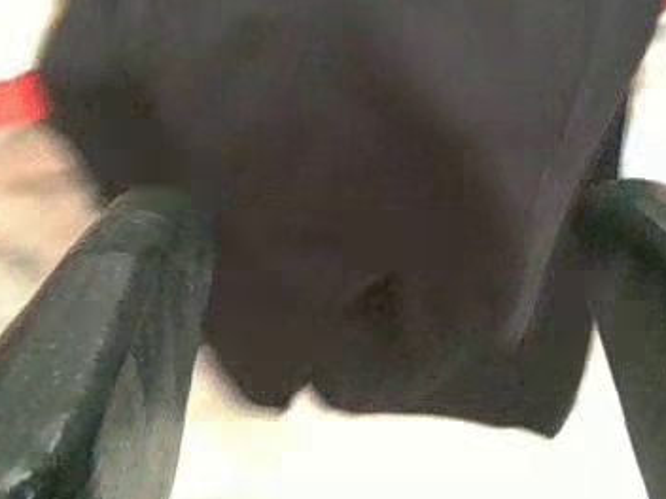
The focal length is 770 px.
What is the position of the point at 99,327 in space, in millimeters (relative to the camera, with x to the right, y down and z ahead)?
(-20, 6, 66)

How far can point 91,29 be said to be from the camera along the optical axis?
0.20m

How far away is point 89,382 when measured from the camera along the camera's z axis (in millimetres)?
62

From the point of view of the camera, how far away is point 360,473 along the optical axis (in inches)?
34.67

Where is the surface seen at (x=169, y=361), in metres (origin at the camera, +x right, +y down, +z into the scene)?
(-0.016, 0.011, 0.076)

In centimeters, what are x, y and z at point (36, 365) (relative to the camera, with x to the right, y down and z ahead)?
(-2.4, 0.9, 6.3)

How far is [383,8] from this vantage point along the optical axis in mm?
184

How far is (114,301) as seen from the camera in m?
0.07

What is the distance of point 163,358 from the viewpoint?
0.245 ft

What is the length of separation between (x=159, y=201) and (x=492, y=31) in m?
0.13

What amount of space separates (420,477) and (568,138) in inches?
28.67

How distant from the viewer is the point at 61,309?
68 millimetres

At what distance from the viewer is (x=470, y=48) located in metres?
0.19

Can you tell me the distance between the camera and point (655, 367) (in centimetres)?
7.9

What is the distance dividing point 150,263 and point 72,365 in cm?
1.5
